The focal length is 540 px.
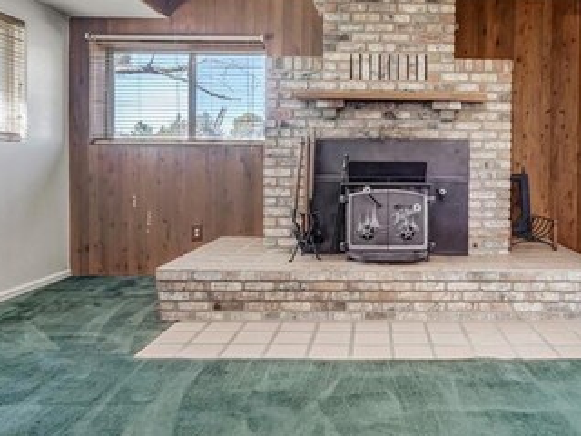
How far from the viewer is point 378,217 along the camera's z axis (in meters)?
3.64

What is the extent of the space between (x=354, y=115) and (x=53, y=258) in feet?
9.54

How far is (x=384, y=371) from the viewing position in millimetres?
2614

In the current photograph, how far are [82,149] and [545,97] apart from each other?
4.19 meters

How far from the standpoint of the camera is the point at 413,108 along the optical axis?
375 centimetres

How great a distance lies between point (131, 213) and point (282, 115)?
6.20 ft

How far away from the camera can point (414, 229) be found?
3600 mm

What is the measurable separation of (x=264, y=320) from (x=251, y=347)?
0.47 meters

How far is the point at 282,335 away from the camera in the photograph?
324 cm

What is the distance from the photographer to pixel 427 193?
11.8ft

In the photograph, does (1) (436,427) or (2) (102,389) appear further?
(2) (102,389)

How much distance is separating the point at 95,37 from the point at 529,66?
12.7 feet

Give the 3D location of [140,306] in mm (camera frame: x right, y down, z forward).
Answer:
(-993, 595, 4092)

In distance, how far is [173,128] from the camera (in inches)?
199

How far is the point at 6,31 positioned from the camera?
443 centimetres

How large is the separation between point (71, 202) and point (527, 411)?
4.29 meters

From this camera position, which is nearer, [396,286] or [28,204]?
[396,286]

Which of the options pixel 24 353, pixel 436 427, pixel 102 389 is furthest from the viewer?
pixel 24 353

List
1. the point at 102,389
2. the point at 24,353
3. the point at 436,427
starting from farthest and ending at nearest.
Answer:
the point at 24,353 → the point at 102,389 → the point at 436,427

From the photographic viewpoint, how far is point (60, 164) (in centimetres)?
508

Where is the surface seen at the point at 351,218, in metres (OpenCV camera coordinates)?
(0.43, 0.00, 3.69)

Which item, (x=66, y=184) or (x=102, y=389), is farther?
(x=66, y=184)

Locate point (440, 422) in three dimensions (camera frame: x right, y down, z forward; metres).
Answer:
(0.59, 0.79, 2.08)
